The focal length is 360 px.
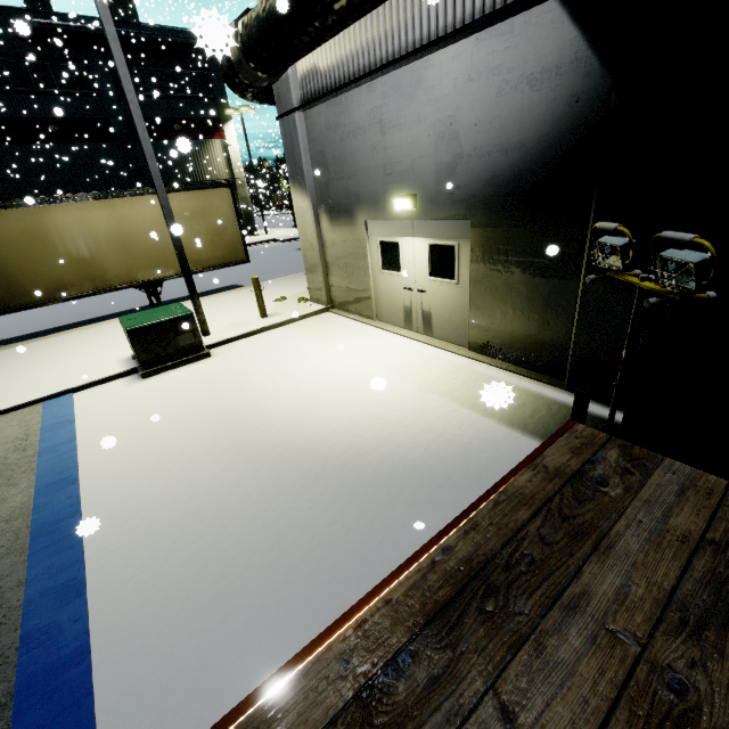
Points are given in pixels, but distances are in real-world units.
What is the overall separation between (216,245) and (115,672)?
1275 centimetres

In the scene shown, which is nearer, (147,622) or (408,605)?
(408,605)

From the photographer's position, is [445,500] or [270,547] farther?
[445,500]

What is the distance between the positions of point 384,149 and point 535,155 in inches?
128

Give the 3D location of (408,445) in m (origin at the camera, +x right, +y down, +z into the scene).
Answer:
(0.60, 1.11, 4.98)

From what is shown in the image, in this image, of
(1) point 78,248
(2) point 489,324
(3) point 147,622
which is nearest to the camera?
(3) point 147,622

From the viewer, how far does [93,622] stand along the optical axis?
3262 mm

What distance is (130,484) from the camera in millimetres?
4879

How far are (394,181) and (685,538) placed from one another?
7.51 meters

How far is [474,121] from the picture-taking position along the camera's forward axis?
565 cm

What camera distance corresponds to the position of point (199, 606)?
10.8ft

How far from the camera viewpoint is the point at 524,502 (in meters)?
1.40

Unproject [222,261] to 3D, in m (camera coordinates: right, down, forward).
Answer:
(-5.23, -3.80, 13.45)

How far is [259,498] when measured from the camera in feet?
14.4

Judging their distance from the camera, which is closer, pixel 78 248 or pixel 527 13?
pixel 527 13

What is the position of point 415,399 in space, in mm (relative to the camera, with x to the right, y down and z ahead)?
(837, 574, 6020)

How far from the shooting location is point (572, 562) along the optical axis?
1173 millimetres

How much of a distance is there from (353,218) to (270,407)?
5.12m

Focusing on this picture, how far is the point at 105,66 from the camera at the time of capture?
82.0 ft

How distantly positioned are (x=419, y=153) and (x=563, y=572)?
713cm

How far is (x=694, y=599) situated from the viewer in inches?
40.9

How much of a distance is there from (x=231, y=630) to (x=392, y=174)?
761 centimetres

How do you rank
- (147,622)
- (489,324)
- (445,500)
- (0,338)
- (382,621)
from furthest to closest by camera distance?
(0,338) > (489,324) > (445,500) > (147,622) > (382,621)
